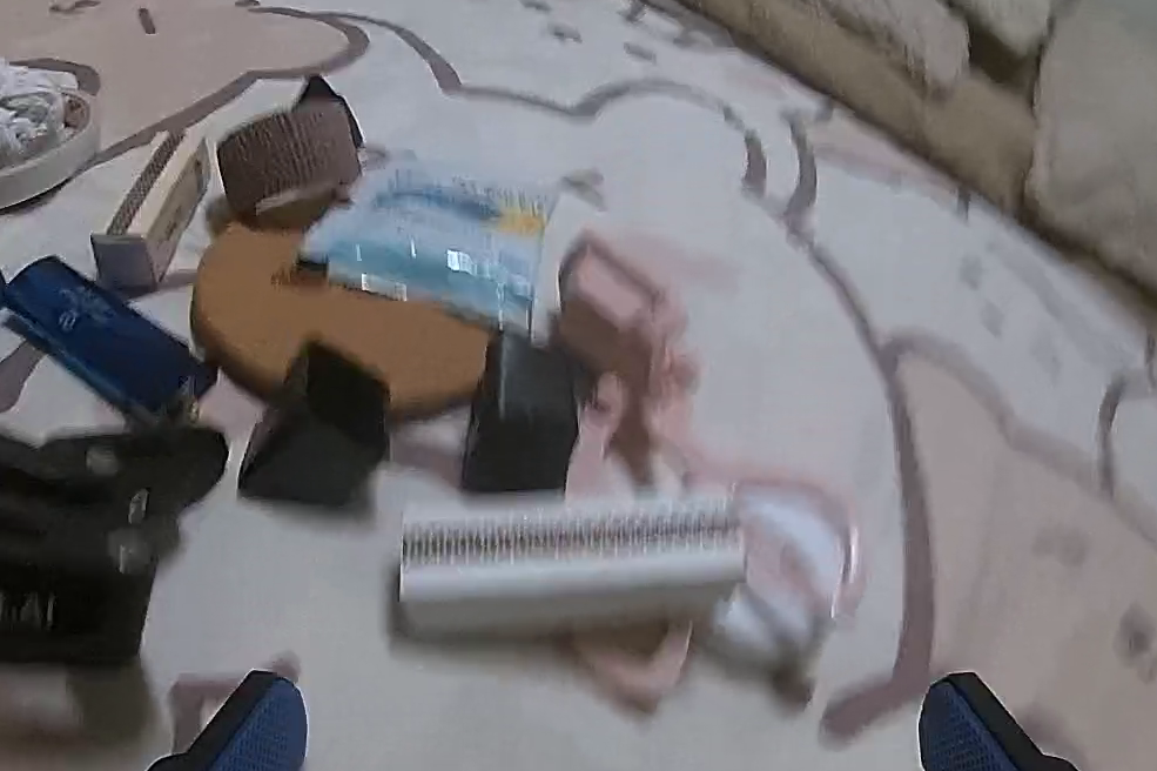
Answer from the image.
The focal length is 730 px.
The direction the brown disc must move sideways to be horizontally centred in the image is right.
The side of the image the white comb box seen at (516, 565) must move toward to reach the brown disc is the left.
The white comb box seen at (516, 565) is the target; the vertical direction the blue-white packet needs to travel in the image is down.
